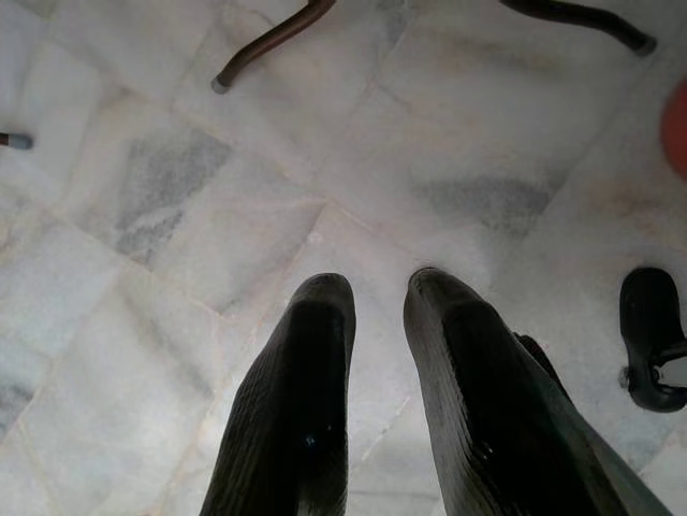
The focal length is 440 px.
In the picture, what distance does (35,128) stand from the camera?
789 millimetres

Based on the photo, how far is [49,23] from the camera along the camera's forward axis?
0.816m

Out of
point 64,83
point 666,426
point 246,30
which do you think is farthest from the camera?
point 64,83

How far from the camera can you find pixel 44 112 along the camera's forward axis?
0.791 m

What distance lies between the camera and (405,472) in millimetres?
651

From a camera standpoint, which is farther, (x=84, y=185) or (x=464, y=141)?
(x=84, y=185)

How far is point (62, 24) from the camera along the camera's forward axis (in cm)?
81.0

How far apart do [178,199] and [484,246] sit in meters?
0.483

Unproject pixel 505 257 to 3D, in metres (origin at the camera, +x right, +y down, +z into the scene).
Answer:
(0.226, 0.001, 0.632)

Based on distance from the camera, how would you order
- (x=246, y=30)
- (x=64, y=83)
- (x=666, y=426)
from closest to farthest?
(x=666, y=426)
(x=246, y=30)
(x=64, y=83)

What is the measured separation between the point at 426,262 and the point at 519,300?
0.140m

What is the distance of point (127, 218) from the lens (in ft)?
2.400

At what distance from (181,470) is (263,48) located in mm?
654

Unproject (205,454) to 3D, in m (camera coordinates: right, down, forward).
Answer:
(-0.226, 0.316, 0.706)

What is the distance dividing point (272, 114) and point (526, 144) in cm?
38.1

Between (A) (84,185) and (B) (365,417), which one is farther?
(A) (84,185)

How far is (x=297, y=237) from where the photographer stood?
67.9 centimetres

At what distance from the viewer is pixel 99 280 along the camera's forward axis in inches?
29.14

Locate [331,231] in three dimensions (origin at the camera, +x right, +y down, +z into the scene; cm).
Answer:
(-2.4, -3.8, 67.1)

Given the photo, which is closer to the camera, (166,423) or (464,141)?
(464,141)

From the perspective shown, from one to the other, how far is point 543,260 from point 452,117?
0.243 metres

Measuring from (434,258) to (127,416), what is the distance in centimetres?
56.3

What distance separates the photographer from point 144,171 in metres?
0.727
